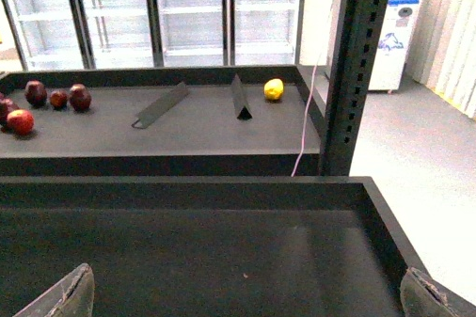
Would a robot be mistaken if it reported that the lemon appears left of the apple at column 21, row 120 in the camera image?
Yes
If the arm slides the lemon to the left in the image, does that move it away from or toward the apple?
Toward
